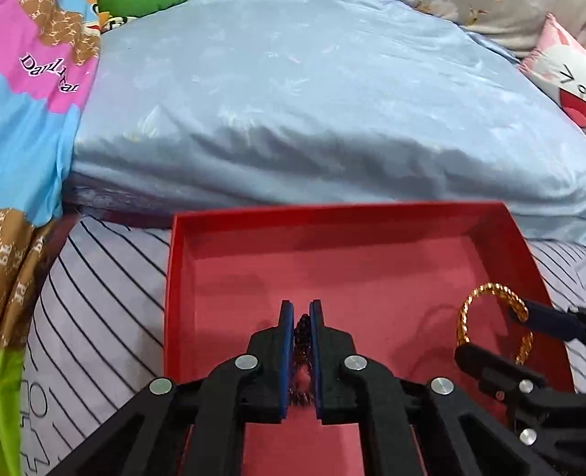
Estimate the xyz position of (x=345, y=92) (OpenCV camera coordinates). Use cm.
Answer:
(5.4, -15.1, 25.9)

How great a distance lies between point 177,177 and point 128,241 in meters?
0.080

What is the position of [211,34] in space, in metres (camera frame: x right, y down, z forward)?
(-0.129, -0.315, 0.337)

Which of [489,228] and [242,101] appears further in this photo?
[242,101]

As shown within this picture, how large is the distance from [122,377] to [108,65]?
0.391m

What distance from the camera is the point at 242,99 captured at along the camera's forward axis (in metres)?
0.231

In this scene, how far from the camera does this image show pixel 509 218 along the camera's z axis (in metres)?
0.169

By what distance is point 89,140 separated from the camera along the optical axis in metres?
0.200

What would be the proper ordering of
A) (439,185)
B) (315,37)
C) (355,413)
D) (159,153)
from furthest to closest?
(315,37) → (439,185) → (159,153) → (355,413)

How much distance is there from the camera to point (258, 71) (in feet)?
0.875

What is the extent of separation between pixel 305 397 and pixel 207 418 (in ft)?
0.334

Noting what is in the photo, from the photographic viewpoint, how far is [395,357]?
0.157 m

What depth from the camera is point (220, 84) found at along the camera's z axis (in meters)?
0.245

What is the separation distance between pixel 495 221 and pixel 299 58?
11.25 inches

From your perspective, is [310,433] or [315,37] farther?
[315,37]

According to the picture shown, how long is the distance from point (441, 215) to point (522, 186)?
19.8 cm

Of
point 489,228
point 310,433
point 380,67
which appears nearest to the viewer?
point 310,433

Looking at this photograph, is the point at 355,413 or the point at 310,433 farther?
the point at 310,433

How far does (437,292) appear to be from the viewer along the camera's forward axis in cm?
18.3

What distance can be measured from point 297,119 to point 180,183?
0.123 m

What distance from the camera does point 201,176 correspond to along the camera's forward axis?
0.787 feet

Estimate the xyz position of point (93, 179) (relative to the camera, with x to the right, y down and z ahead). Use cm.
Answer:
(-20.2, -5.8, 22.7)

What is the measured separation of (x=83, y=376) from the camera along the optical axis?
0.129 m
